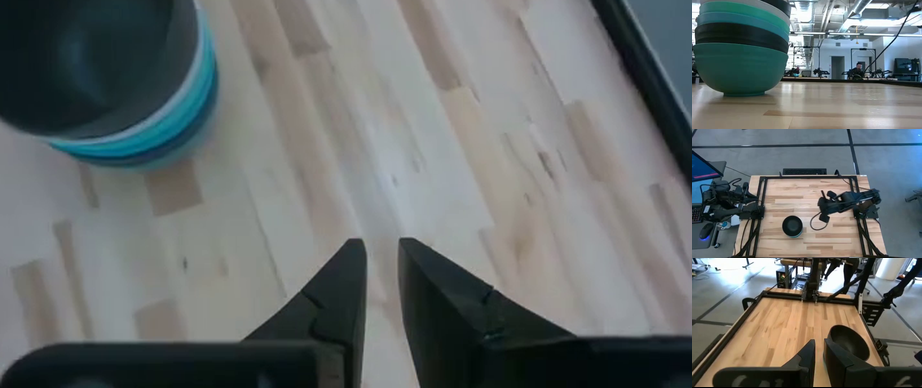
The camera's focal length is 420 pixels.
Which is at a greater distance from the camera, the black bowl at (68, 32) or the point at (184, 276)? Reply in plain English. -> Of the pair the black bowl at (68, 32) and the point at (184, 276), the one farther out is the point at (184, 276).
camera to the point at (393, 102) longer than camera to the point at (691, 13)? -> no
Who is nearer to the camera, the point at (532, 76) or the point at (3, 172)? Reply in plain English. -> Between the point at (532, 76) and the point at (3, 172), the one closer to the camera is the point at (3, 172).
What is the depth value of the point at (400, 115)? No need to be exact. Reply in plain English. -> Looking through the camera, the point at (400, 115) is about 0.44m away.
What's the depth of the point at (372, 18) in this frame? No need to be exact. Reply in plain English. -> The estimated depth of the point at (372, 18) from the camera is 0.45m.
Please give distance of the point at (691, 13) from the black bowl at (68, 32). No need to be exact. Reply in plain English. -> The estimated distance from the black bowl at (68, 32) to the point at (691, 13) is 0.68m.
